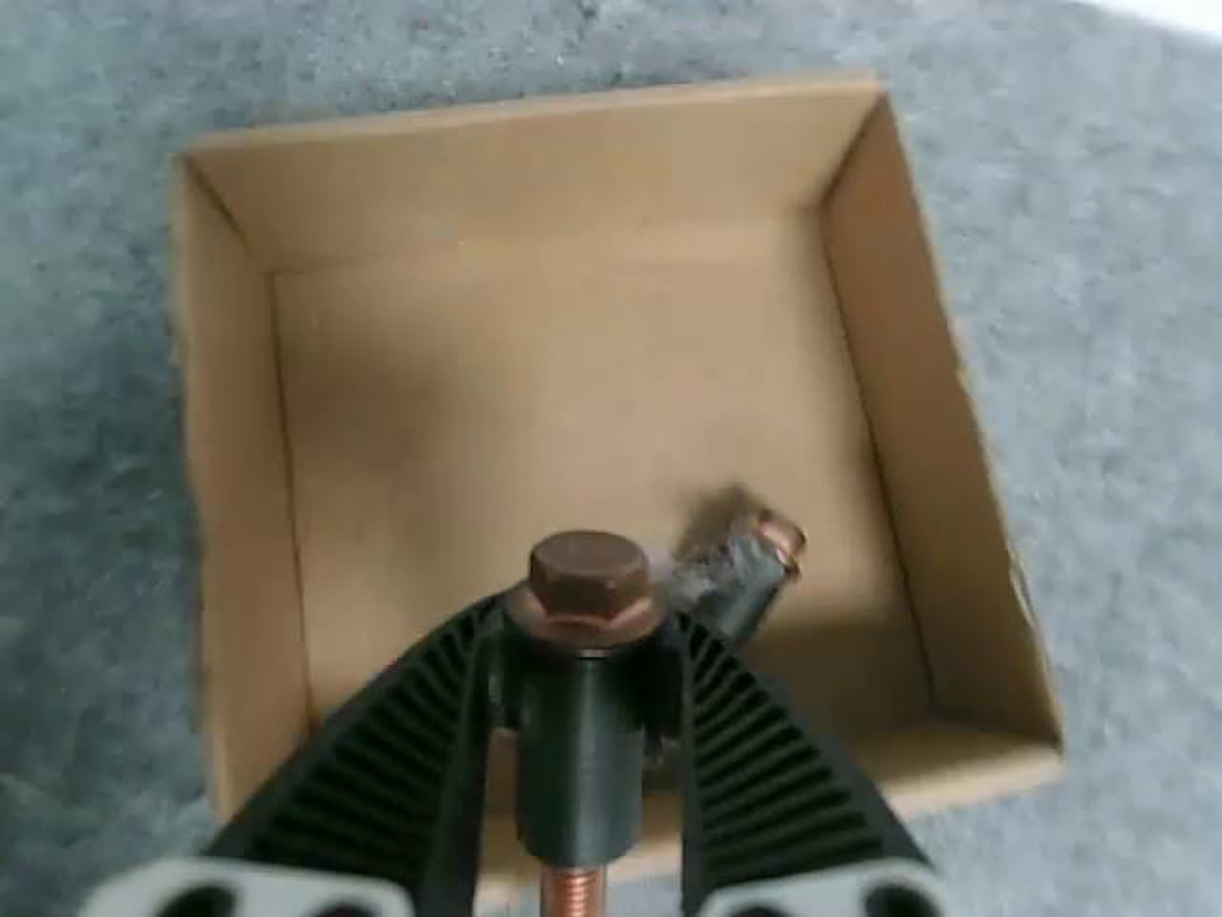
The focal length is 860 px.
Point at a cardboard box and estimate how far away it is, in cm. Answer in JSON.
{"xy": [478, 329], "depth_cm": 23.3}
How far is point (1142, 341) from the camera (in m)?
0.253
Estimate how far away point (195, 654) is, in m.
0.208
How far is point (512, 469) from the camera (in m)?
0.224
